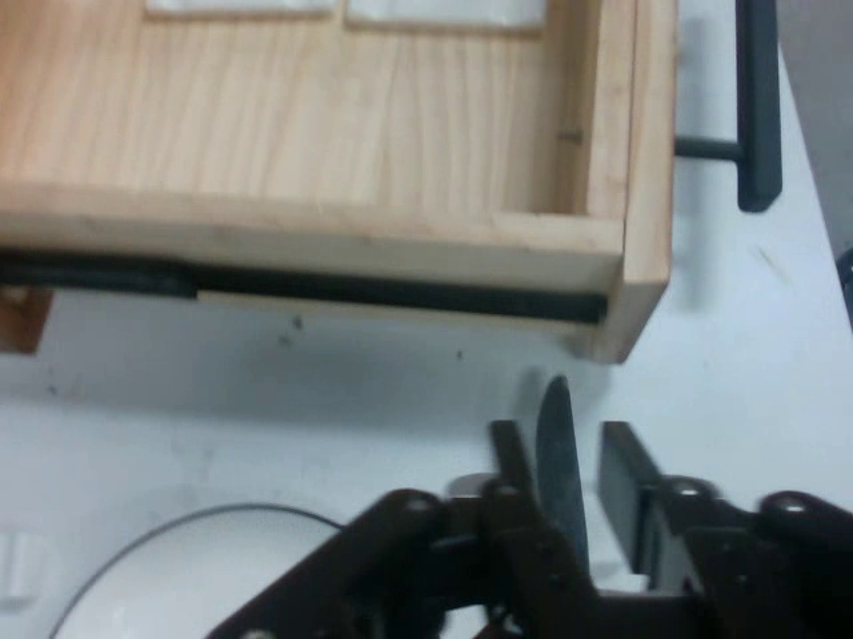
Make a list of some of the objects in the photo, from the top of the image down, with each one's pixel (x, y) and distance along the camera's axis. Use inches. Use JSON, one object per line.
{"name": "wooden drawer", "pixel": [524, 176], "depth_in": 16.7}
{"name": "white round plate", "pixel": [187, 577], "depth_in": 13.8}

